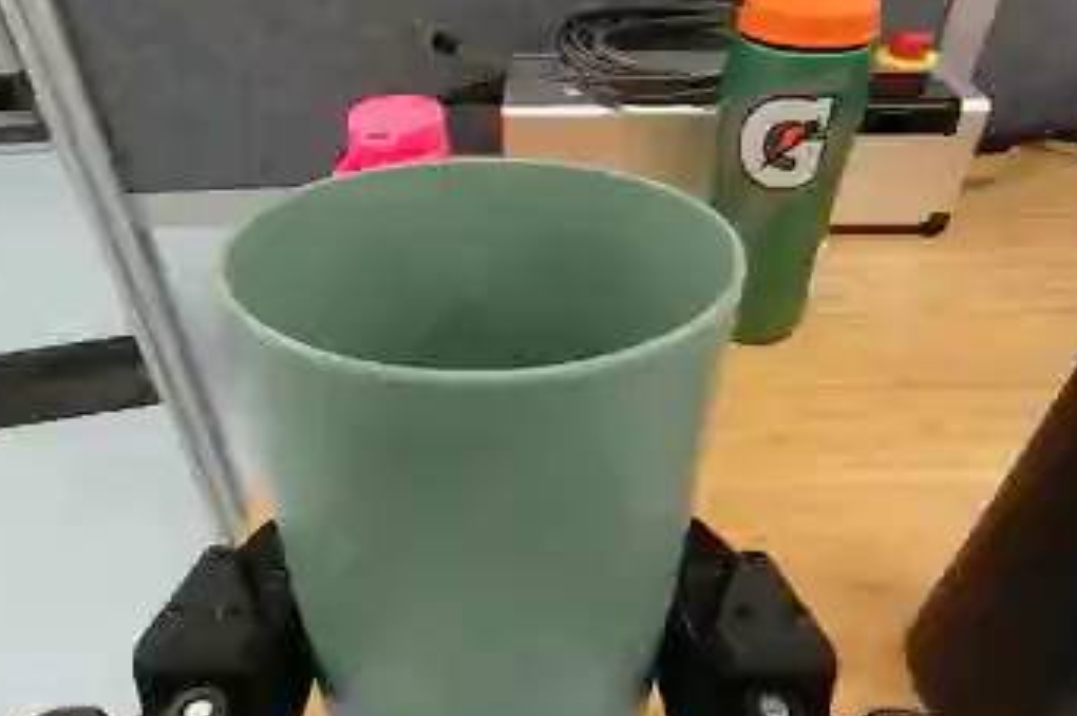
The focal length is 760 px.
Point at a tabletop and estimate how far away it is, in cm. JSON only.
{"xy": [872, 505], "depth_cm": 38.9}
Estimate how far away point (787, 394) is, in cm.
45.8
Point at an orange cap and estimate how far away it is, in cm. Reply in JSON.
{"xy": [812, 7], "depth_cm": 37.3}
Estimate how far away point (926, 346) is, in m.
0.488
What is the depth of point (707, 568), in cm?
15.8
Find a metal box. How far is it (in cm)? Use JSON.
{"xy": [609, 134], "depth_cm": 55.5}
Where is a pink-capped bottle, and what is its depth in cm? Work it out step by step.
Location: (394, 134)
Opposite edges: (347, 137), (447, 121)
Span in the image = sqrt((447 - 347)^2 + (137 - 121)^2) = 101 px
Physical span: about 4.9 cm
Depth = focal length * physical span / span in the image = 760 * 4.9 / 101 = 36.9 cm
